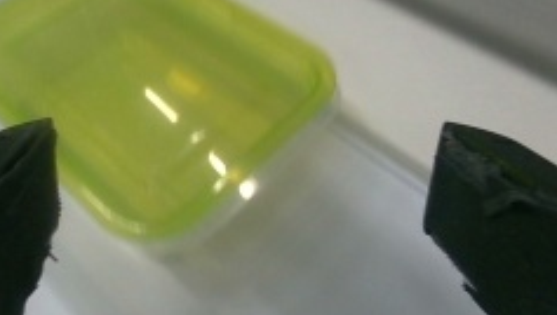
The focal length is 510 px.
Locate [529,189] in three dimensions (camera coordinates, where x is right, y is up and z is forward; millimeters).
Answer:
(35, -4, 79)

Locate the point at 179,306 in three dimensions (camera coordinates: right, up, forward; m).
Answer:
(-0.039, -0.058, 0.196)

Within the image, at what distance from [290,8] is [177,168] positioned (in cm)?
11.1

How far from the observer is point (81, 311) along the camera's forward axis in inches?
7.52

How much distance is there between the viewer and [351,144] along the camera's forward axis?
0.806 feet

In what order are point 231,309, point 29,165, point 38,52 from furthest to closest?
point 38,52, point 231,309, point 29,165

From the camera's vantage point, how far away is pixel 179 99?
9.89 inches

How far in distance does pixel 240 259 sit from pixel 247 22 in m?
0.102

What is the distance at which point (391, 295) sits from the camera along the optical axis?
0.678ft

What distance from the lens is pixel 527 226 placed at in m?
0.079

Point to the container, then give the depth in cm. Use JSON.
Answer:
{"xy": [135, 88], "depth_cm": 25.3}

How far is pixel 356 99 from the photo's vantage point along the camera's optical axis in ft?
0.796

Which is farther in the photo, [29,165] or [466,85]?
[466,85]

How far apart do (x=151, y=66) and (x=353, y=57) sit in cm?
10.3

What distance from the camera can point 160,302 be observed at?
0.645ft

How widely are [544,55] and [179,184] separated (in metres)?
0.183

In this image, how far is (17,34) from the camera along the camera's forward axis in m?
0.234

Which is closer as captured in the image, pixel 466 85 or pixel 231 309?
pixel 231 309
